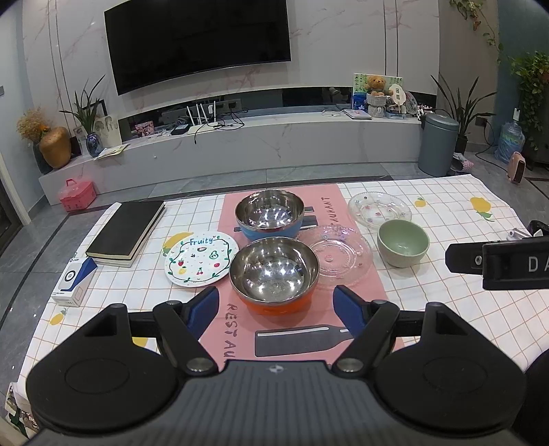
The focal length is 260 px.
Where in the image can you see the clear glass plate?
(338, 256)

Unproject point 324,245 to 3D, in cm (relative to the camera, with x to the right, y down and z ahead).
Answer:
(9.5, 3.1, 48.6)

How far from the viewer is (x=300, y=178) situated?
154.5cm

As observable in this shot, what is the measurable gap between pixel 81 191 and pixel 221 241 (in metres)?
1.681

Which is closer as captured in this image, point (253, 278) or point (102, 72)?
point (253, 278)

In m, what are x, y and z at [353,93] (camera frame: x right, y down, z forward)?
(0.553, -0.962, 1.581)

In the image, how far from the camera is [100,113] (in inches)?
59.82

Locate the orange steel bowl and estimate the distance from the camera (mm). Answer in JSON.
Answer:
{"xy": [273, 274], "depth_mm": 391}

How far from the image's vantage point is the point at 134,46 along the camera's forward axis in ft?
3.873

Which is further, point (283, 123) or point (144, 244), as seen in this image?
point (283, 123)

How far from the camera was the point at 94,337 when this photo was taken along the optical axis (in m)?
0.061

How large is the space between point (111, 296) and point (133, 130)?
1754 mm

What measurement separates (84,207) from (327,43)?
6.913 feet

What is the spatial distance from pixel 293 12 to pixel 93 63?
148.2 centimetres

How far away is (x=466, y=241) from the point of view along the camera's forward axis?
1.486ft

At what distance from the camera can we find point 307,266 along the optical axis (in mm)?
380

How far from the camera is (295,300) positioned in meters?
0.329

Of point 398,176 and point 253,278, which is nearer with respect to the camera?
point 253,278

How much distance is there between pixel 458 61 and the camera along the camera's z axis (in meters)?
1.319
